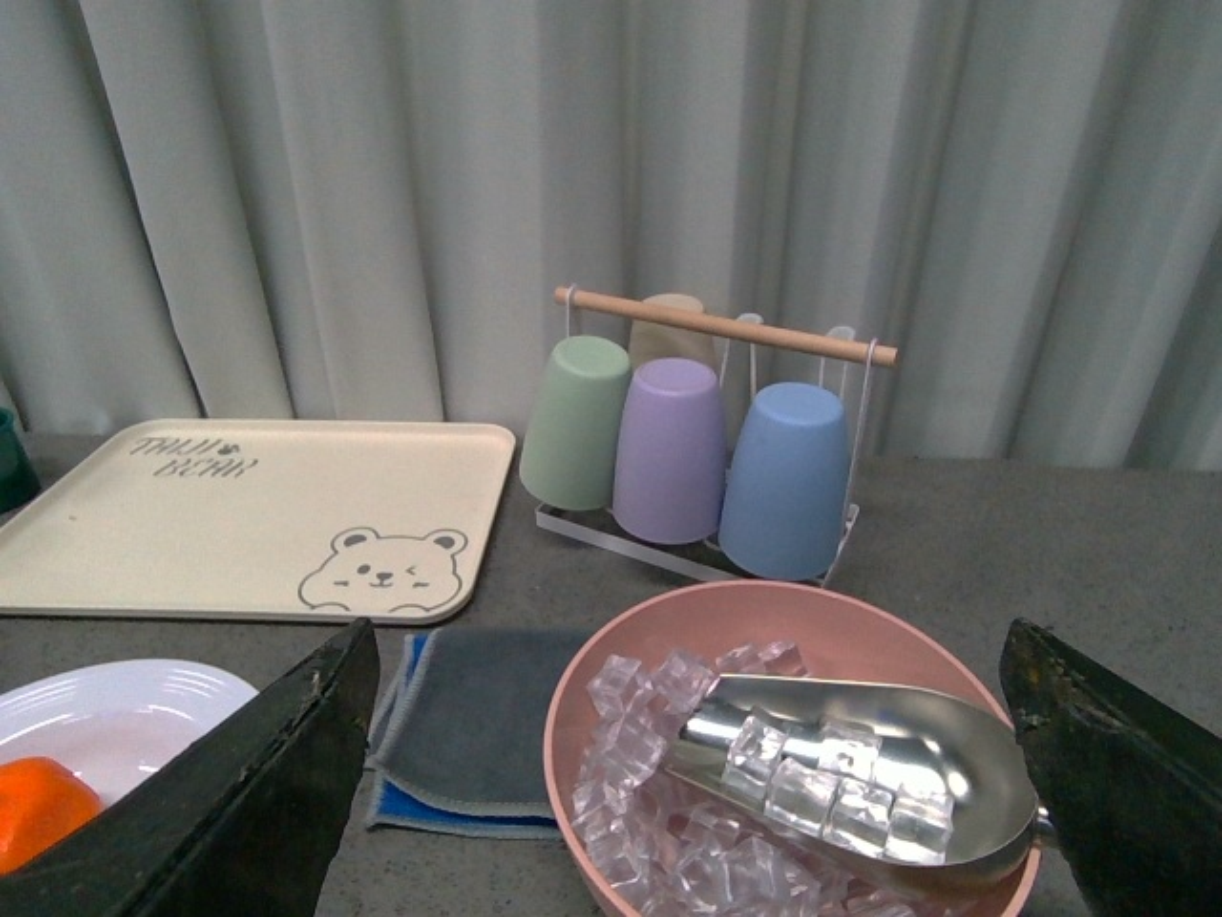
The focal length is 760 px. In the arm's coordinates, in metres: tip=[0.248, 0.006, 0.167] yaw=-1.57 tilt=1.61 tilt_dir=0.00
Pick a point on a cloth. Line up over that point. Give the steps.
Cloth: pixel (455, 736)
Spot straight below the gripper: below the image
Offset right in the image: about -0.103 m
Offset up in the image: about 0.227 m
Image right, in the arm's axes = (cos(yaw), sin(yaw)) = (cos(-1.57), sin(-1.57)) = (0.001, -1.000)
Image up, in the arm's axes = (-sin(yaw), cos(yaw)) = (1.000, 0.001)
Move = offset right * image right + offset up * image up = -0.103 * (0.001, -1.000) + 0.227 * (1.000, 0.001) = (0.227, 0.103) m
New position = tip + move = (0.248, 0.006) + (0.227, 0.103) = (0.475, 0.109) m
Length of the move = sqrt(0.227^2 + 0.103^2) = 0.249 m
Lined up before the move (within 0.02 m)? 0.249 >= 0.02, so no
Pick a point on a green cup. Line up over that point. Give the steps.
Green cup: pixel (566, 469)
Spot straight below the gripper: below the image
Offset right in the image: about -0.046 m
Offset up in the image: about 0.388 m
Image right, in the arm's axes = (cos(yaw), sin(yaw)) = (cos(-1.57), sin(-1.57)) = (0.001, -1.000)
Image up, in the arm's axes = (-sin(yaw), cos(yaw)) = (1.000, 0.001)
Move = offset right * image right + offset up * image up = -0.046 * (0.001, -1.000) + 0.388 * (1.000, 0.001) = (0.388, 0.046) m
New position = tip + move = (0.248, 0.006) + (0.388, 0.046) = (0.636, 0.052) m
Length of the move = sqrt(0.388^2 + 0.046^2) = 0.391 m
Lined up before the move (within 0.02 m)? 0.391 >= 0.02, so no
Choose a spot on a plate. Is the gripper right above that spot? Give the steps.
Plate: pixel (111, 721)
Spot straight below the gripper: below the image
Offset right in the image: about -0.295 m
Offset up in the image: about 0.228 m
Image right, in the arm's axes = (cos(yaw), sin(yaw)) = (cos(-1.57), sin(-1.57)) = (0.001, -1.000)
Image up, in the arm's axes = (-sin(yaw), cos(yaw)) = (1.000, 0.001)
Move = offset right * image right + offset up * image up = -0.295 * (0.001, -1.000) + 0.228 * (1.000, 0.001) = (0.228, 0.295) m
New position = tip + move = (0.248, 0.006) + (0.228, 0.295) = (0.476, 0.301) m
Length of the move = sqrt(0.228^2 + 0.295^2) = 0.373 m
Lined up (within 0.02 m)? 0.373 >= 0.02, so no
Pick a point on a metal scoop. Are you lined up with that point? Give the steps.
Metal scoop: pixel (940, 740)
Spot straight below the gripper: below the image
Offset right in the image: about 0.122 m
Offset up in the image: about 0.146 m
Image right, in the arm's axes = (cos(yaw), sin(yaw)) = (cos(-1.57), sin(-1.57)) = (0.001, -1.000)
Image up, in the arm's axes = (-sin(yaw), cos(yaw)) = (1.000, 0.001)
Move = offset right * image right + offset up * image up = 0.122 * (0.001, -1.000) + 0.146 * (1.000, 0.001) = (0.146, -0.122) m
New position = tip + move = (0.248, 0.006) + (0.146, -0.122) = (0.394, -0.116) m
Length of the move = sqrt(0.146^2 + (-0.122)^2) = 0.190 m
Lined up (within 0.02 m)? 0.190 >= 0.02, so no
